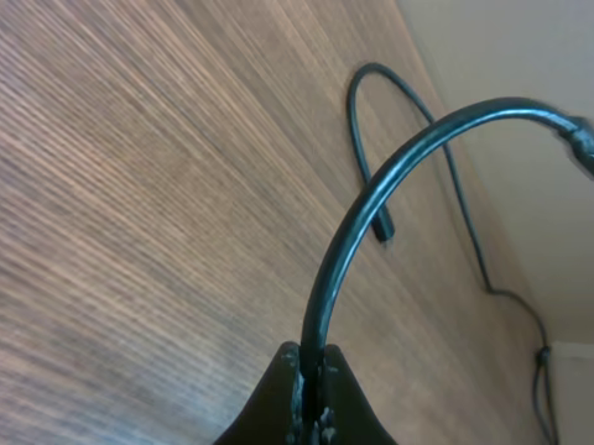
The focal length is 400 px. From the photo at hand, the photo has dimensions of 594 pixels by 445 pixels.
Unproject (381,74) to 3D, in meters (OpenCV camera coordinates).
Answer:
(0.068, -0.118, 0.317)

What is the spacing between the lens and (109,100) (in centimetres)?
14.0

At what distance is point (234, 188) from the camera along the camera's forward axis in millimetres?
178

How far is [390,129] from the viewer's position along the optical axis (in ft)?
1.029

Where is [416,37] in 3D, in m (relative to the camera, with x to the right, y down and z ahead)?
(0.116, -0.179, 0.383)

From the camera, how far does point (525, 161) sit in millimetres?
455

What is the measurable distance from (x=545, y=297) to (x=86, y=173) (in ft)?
2.344

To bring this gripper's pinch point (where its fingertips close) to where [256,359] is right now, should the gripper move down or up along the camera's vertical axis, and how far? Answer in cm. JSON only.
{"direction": "down", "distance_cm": 2.5}

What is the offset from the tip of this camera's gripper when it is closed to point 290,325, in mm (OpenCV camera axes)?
(-6, 15, 97)

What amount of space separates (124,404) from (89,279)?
4.1 cm

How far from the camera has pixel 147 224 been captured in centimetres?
14.4

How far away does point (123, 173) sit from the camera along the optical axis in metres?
0.140

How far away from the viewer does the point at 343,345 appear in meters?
0.223

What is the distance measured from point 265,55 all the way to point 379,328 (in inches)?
6.92

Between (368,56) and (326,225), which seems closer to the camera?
(326,225)

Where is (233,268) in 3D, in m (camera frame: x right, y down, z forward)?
(-0.027, 0.020, 0.171)

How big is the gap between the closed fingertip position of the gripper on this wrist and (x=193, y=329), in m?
0.070

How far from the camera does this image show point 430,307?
32.2 centimetres

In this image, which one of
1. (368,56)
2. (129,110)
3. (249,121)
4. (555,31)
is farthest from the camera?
(555,31)

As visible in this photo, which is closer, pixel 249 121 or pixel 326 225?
pixel 249 121

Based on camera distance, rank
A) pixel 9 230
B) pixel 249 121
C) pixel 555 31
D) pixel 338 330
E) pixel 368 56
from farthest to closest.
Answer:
pixel 555 31
pixel 368 56
pixel 338 330
pixel 249 121
pixel 9 230

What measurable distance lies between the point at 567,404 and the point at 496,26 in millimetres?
665

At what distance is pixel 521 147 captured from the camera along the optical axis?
0.442 meters

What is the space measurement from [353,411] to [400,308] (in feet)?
0.756

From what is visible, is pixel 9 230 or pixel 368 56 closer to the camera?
pixel 9 230

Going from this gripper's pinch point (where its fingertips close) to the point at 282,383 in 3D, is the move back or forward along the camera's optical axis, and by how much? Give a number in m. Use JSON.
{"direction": "back", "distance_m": 0.023}

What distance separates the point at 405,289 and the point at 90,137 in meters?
0.229
